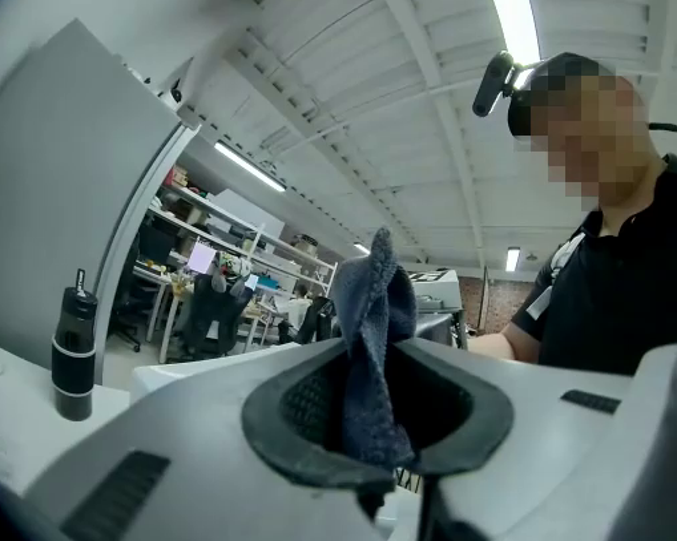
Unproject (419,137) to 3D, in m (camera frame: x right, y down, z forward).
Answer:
(0.802, -1.352, 1.661)

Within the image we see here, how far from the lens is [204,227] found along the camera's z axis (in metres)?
2.812

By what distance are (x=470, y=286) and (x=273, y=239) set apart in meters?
4.213

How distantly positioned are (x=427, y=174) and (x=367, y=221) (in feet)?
6.520

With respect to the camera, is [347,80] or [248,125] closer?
[347,80]

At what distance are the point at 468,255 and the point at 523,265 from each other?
1233 millimetres

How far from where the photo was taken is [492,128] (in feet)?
3.896

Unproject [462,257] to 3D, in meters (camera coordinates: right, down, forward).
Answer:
(2.898, -0.252, 4.185)

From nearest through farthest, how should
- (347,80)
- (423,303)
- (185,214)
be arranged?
(423,303) < (347,80) < (185,214)

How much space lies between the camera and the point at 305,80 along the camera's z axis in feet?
4.647

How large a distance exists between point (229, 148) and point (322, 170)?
1.350 m

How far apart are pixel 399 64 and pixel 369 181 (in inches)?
67.51

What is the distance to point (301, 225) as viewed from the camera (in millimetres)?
4323

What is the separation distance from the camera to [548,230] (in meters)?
2.054

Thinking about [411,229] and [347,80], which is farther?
[411,229]

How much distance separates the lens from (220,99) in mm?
1859

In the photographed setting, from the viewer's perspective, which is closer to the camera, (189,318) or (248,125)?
(189,318)

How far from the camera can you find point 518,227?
234.9 centimetres

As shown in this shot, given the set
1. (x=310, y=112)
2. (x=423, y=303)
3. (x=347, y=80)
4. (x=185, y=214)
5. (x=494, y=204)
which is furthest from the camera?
(x=185, y=214)

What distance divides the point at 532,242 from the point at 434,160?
8.294ft

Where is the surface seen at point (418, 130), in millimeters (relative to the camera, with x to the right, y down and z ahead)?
(760, -1374, 1586)

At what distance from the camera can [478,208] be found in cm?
234.0

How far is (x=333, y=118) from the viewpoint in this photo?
1802 millimetres
